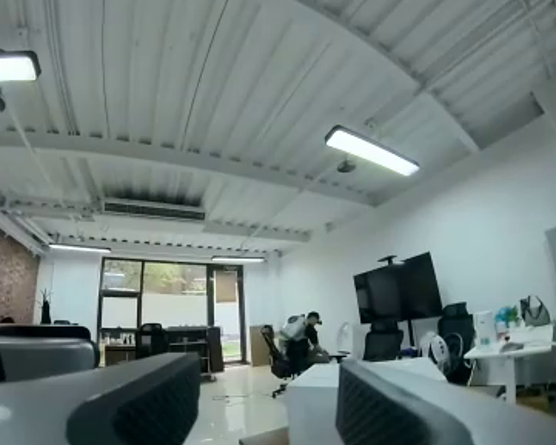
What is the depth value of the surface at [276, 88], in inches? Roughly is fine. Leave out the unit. 73
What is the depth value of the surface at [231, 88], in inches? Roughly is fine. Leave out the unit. 72
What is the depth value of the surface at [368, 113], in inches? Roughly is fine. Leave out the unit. 84
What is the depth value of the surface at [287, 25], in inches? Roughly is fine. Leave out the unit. 54
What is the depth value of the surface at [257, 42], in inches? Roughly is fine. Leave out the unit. 58
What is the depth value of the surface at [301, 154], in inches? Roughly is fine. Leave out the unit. 105
